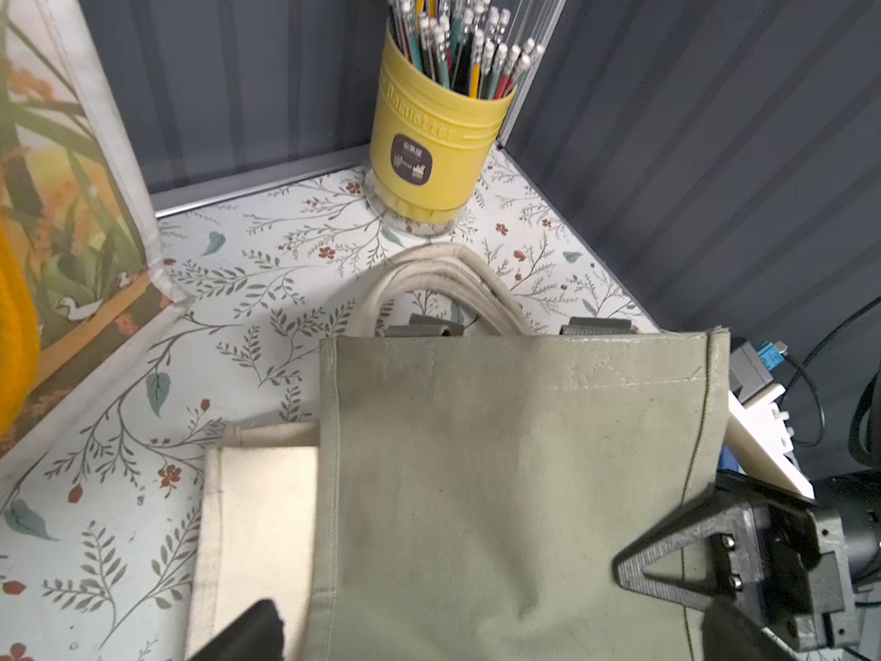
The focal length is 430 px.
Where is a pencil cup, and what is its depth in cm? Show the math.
Position in the image: (433, 128)
Edge pixels: (374, 122), (482, 168)
Apparent span = √((482 - 374)² + (168 - 122)²) = 117 px
Physical span ≈ 10.0 cm
Distance = focal length · physical span / apparent span = 430 · 10.0 / 117 = 36.8 cm
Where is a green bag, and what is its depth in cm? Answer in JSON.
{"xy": [509, 455], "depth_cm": 23.3}
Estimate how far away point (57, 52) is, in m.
0.18
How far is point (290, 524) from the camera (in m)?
0.26
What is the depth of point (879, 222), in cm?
41.3
